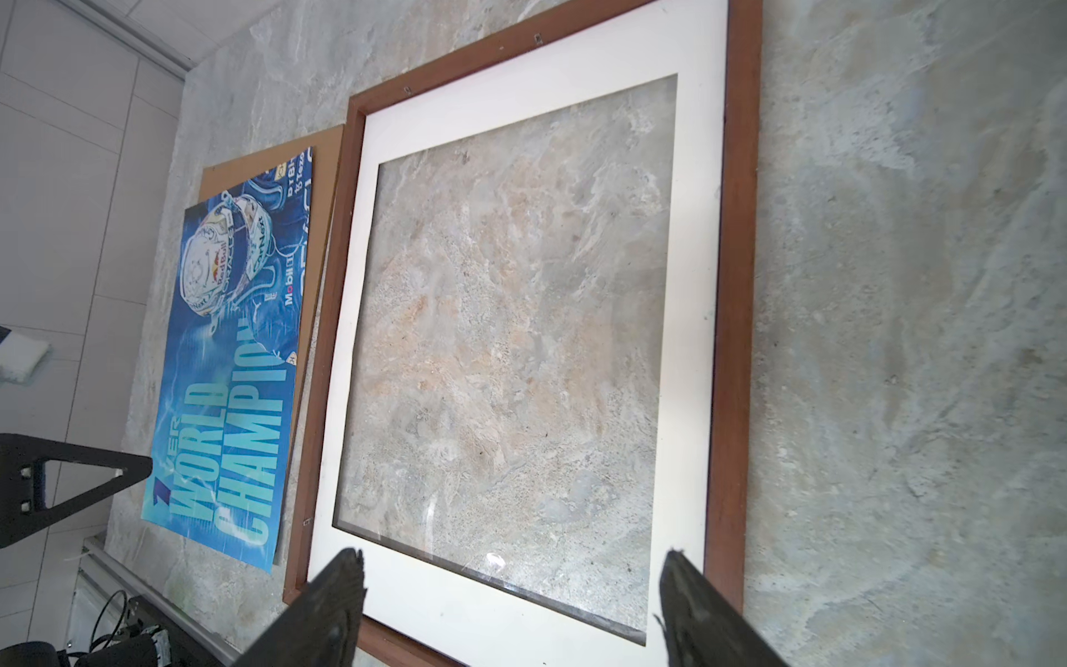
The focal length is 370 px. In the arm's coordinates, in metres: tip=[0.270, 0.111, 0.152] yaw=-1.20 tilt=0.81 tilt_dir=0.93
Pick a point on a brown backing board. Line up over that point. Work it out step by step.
Brown backing board: pixel (728, 547)
Spot straight below the gripper: (629, 496)
Gap right in the image ≈ 0.048 m
Gap up in the image ≈ -0.019 m
Image right, in the arm's axes = (cos(yaw), sin(yaw)) = (cos(-1.20), sin(-1.20)) = (0.362, -0.932)
Image up, in the arm's axes = (-sin(yaw), cos(yaw)) = (0.932, 0.362)
Move = gap right × image right + gap up × image up = 0.048 × (0.362, -0.932) + (-0.019) × (0.932, 0.362) = (0.000, -0.052) m
New position = tip + move = (0.270, 0.111) + (0.000, -0.052) = (0.270, 0.059) m
Distance to move = √(0.000² + (-0.052)²) = 0.052 m
Already lined up (within 0.02 m)? 0.052 ≥ 0.02, so no
